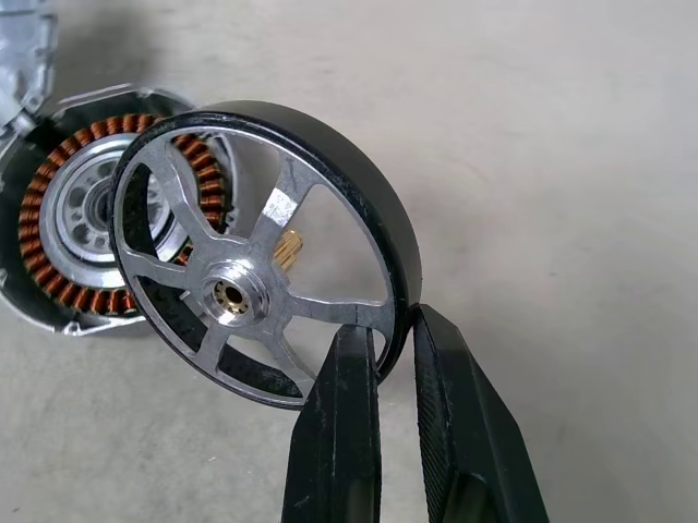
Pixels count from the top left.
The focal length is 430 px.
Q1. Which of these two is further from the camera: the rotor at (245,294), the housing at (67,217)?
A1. housing

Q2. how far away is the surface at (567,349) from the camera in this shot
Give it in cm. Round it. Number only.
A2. 15

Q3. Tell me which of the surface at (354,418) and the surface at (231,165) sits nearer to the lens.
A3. surface at (354,418)

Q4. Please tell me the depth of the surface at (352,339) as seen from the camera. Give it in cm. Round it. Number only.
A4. 8

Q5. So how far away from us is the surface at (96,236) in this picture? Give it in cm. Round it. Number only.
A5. 15

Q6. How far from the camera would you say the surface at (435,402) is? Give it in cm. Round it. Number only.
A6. 7

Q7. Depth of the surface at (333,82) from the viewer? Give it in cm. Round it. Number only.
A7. 18

